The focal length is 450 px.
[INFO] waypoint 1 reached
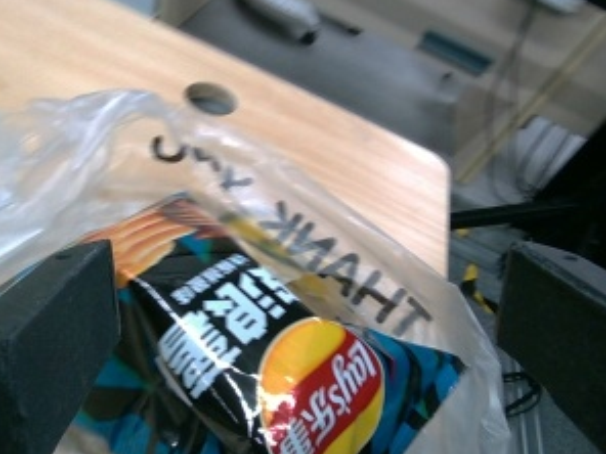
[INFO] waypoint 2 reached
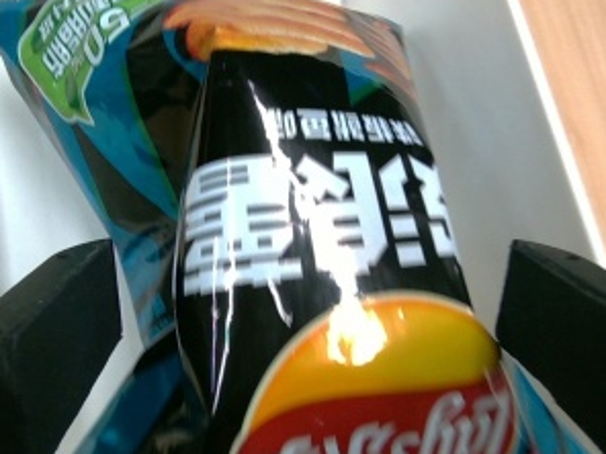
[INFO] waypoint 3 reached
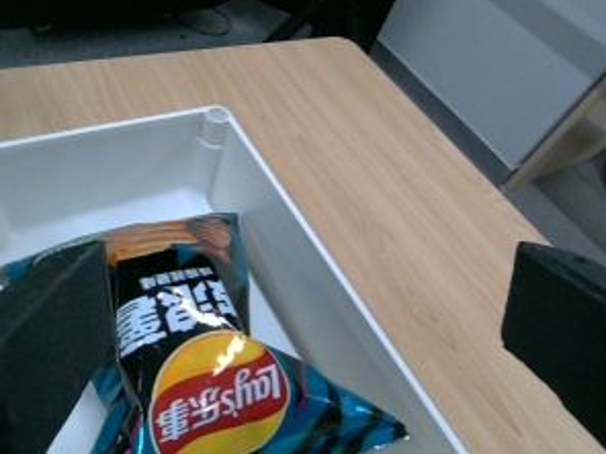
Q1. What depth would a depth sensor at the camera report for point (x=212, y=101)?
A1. 1.5 feet

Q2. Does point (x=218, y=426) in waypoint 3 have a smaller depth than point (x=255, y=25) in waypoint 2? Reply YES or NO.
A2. NO

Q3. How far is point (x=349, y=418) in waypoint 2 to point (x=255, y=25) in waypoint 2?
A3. 0.3 feet

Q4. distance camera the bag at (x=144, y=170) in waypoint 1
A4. 1.0 feet

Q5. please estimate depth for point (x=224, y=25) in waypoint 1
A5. 5.7 feet

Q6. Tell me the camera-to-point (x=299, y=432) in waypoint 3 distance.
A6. 0.6 feet

